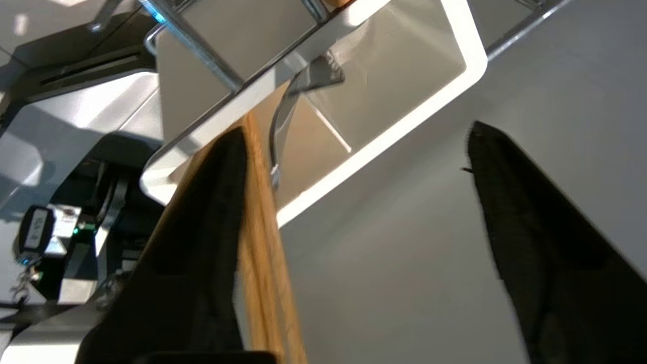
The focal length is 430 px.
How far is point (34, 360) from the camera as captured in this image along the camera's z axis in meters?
0.342

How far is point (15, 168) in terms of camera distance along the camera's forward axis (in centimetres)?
50.1

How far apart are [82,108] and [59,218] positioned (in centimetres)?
19.1

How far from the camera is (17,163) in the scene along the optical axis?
1.638 ft

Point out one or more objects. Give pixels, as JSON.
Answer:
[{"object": "grey spoon", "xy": [279, 127]}, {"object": "chopsticks", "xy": [262, 239]}]

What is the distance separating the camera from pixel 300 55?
0.176m

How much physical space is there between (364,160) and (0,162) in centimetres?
48.8

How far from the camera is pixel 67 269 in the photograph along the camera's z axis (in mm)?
669

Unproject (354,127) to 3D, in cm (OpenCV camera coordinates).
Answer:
(1.6, -2.8, 21.9)

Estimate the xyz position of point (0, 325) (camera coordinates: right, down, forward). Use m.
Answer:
(-0.251, 0.112, 0.337)

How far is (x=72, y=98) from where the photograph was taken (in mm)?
471

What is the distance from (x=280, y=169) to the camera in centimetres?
22.9

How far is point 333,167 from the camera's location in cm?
21.7
